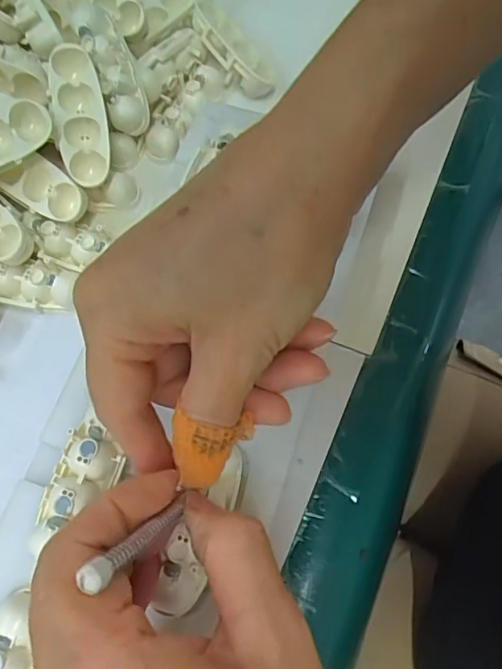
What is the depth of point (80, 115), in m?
0.24
